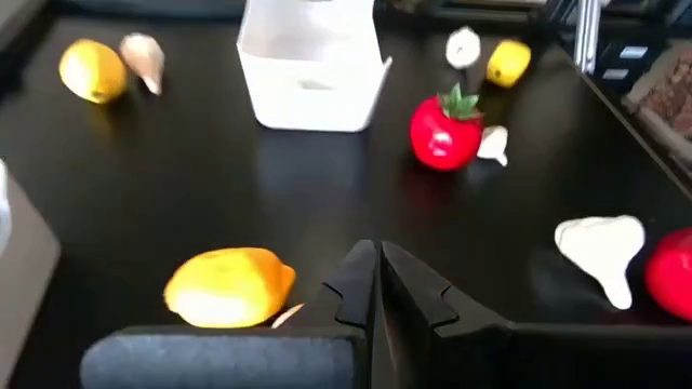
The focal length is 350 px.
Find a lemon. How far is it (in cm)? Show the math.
Position in the image: (226, 286)
Edge pixels: (164, 287), (291, 287)
Size in pixels = 291 - 164 = 127 px
Physical size: about 7.9 cm
Distance from the camera = focal length * physical size / size in pixels = 350 * 7.9 / 127 = 21.8 cm
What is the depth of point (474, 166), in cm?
35.8
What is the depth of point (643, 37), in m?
0.58
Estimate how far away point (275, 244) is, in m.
0.28
